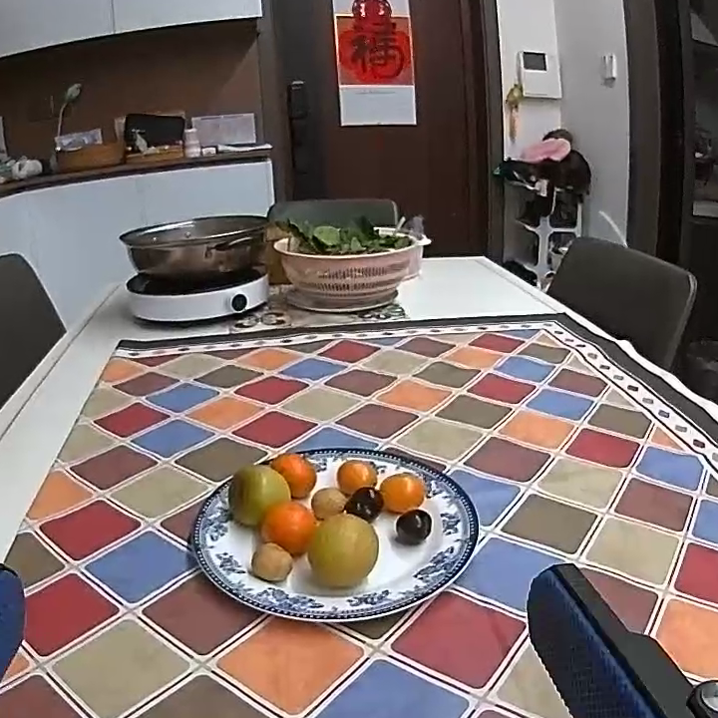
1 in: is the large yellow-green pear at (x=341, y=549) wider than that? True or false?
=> true
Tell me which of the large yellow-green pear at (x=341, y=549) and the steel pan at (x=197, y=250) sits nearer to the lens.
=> the large yellow-green pear
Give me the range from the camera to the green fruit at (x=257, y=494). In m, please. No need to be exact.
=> approx. 0.46 m
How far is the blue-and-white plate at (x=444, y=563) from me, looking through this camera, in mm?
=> approx. 404 mm
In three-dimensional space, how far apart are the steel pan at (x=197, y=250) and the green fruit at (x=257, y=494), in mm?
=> approx. 571 mm
